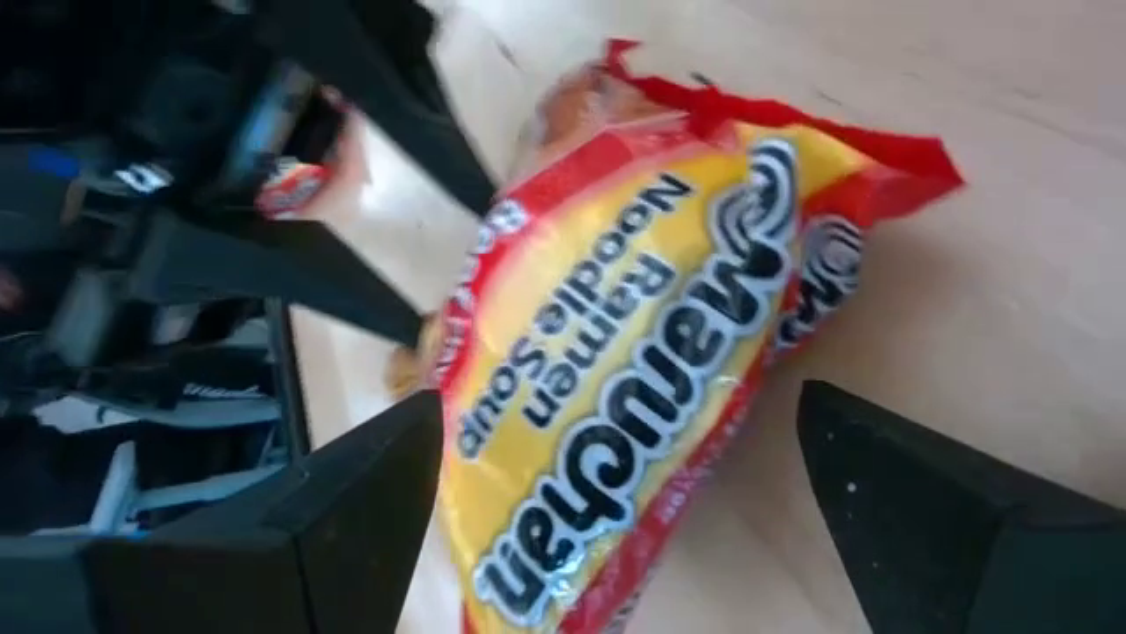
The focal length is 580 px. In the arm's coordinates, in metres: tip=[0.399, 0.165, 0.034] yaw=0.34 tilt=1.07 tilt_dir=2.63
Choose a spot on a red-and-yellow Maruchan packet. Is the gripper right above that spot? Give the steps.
Red-and-yellow Maruchan packet: at (662, 266)
Going straight down, the gripper lands at: (615, 415)
Offset right in the picture ≈ 0.019 m
Offset up in the picture ≈ 0.022 m
Picture right, in the arm's axes = (cos(yaw), sin(yaw)) = (cos(0.34), sin(0.34)) = (0.943, 0.333)
Picture up, in the arm's axes = (-sin(yaw), cos(yaw)) = (-0.333, 0.943)
Move = offset right × picture right + offset up × picture up = 0.019 × (0.943, 0.333) + 0.022 × (-0.333, 0.943) = (0.011, 0.027) m
Target = tip + move = (0.399, 0.165) + (0.011, 0.027) = (0.410, 0.192) m
Distance to move = √(0.011² + 0.027²) = 0.029 m
Lined up (within 0.02 m)? 0.029 ≥ 0.02, so no
